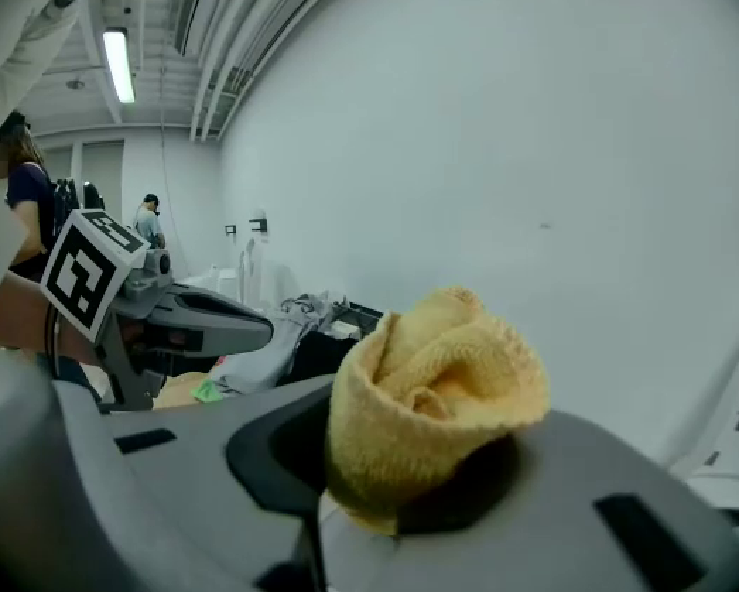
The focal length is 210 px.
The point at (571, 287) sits 360 mm from the camera.
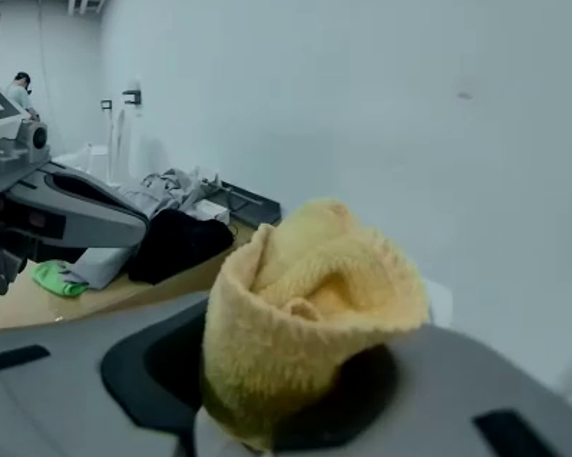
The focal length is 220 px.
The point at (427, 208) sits 404 mm from the camera.
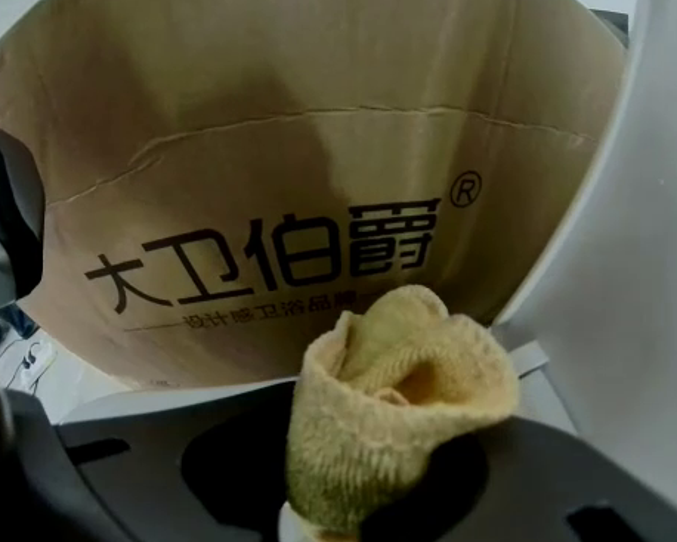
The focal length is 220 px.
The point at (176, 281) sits 175 mm from the camera.
